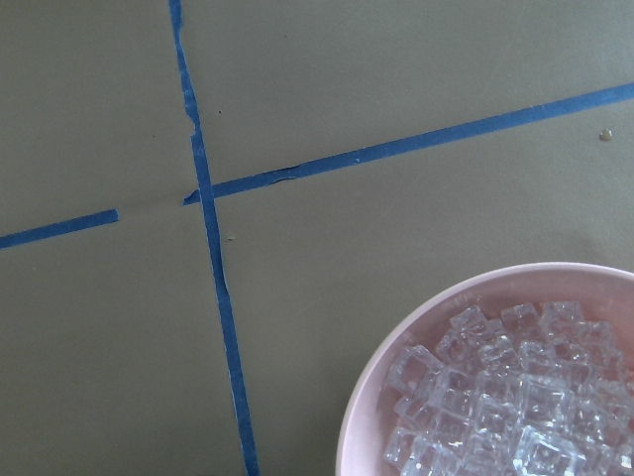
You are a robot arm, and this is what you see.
Please tell me whether pixel <138, 84> or pixel <565, 195> is farther from the camera.
Pixel <138, 84>
depth from camera for pixel <252, 229>
Give it in centimetres.
33.5 cm
Please give distance of pixel <252, 229> from pixel <565, 195>. Give it in centimetres.
21.6 cm
Depth reading at pixel <16, 186>, in centimetres?
36.7 cm
Estimate depth: pixel <196, 247>. Give it in centimetres.
34.0 cm
